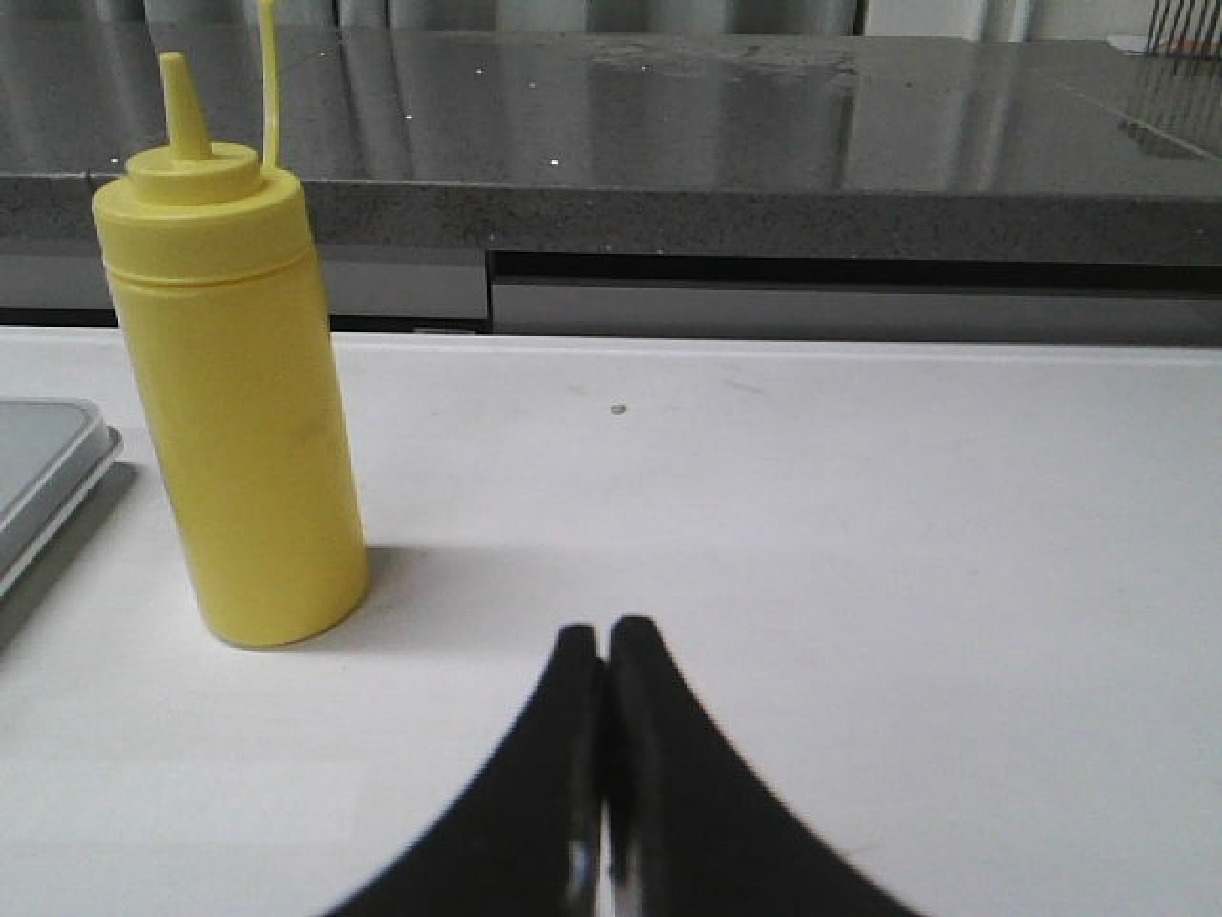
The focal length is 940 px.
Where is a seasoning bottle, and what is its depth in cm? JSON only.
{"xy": [235, 392], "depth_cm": 29.3}
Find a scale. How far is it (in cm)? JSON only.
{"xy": [42, 480], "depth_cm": 37.6}
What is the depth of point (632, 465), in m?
0.456
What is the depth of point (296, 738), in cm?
31.0
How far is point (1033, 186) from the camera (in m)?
0.541
